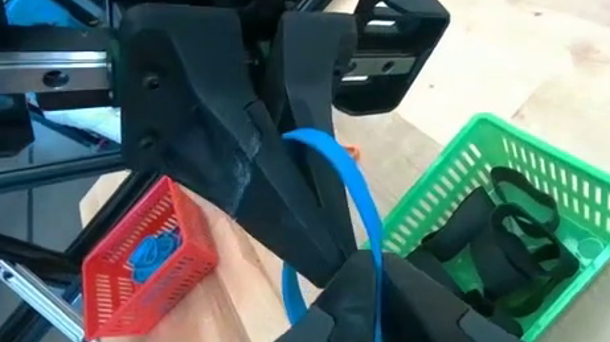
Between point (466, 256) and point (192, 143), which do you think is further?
point (466, 256)

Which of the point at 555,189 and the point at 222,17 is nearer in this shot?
the point at 222,17

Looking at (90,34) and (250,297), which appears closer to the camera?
(90,34)

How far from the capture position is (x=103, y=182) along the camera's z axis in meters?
0.69

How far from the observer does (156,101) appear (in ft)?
0.41

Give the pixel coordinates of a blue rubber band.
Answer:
(361, 204)

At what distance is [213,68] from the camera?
118 mm

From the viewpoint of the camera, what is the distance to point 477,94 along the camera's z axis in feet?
1.12

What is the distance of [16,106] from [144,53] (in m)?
0.06

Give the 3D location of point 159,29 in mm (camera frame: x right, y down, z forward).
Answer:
(-36, -35, 113)

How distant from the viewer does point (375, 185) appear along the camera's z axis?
0.36 m

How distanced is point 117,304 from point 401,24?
0.44 m

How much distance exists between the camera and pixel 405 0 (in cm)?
16.2

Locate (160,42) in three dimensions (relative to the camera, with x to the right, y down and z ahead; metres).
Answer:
(-0.037, -0.033, 0.114)

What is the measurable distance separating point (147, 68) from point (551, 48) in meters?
0.31

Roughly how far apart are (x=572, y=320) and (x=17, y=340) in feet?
2.26

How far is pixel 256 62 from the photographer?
14.8 cm

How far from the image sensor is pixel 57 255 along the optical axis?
0.56 m
